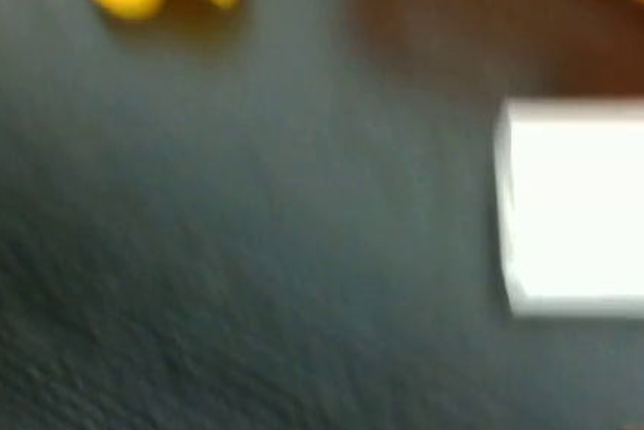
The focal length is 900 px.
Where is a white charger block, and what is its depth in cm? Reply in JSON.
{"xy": [598, 242], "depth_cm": 27.6}
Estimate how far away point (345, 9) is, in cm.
32.2
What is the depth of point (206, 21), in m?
0.32
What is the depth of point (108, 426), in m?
0.28
